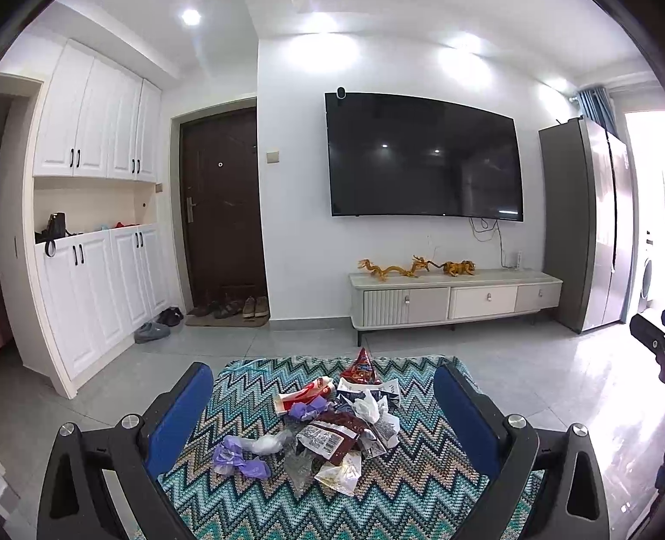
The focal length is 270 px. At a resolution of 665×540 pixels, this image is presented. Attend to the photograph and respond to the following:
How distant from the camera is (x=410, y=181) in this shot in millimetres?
1658

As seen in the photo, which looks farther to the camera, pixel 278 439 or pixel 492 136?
pixel 492 136

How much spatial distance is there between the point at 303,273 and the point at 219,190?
1.27m

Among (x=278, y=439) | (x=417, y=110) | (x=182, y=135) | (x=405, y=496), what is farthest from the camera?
(x=182, y=135)

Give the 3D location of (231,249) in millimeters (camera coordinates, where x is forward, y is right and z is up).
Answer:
(2400, -954, 209)

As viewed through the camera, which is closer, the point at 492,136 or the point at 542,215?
the point at 492,136

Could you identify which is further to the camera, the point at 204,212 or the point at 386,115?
the point at 204,212

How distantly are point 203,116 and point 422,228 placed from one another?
2251 millimetres

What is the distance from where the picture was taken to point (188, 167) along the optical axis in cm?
222.9

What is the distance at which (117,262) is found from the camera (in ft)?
4.92

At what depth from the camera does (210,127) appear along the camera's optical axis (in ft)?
7.04

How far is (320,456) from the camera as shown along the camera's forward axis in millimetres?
315

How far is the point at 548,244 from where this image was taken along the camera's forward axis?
1.80 metres

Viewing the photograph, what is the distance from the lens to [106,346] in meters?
1.28

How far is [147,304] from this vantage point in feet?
6.13

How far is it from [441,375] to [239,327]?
209.2cm

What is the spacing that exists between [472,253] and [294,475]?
1945 millimetres

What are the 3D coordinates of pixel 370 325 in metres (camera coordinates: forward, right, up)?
(1.610, 0.235, -0.344)

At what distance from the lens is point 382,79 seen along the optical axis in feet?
5.08

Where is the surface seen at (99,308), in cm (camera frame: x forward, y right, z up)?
(127.3, -158.4, -22.7)

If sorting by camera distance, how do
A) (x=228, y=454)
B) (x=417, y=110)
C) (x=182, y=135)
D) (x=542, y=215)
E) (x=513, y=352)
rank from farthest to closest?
(x=182, y=135) → (x=542, y=215) → (x=417, y=110) → (x=513, y=352) → (x=228, y=454)

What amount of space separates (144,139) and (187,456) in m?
2.50

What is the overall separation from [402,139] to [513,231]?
1.17 metres
